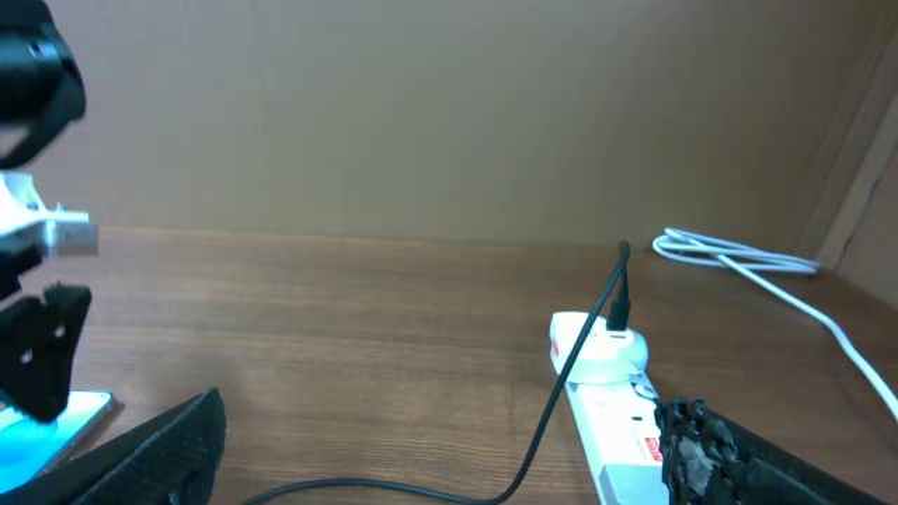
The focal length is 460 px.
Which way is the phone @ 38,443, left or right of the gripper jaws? left
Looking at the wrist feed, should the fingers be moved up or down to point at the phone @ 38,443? down
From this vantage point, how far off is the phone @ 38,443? 294mm
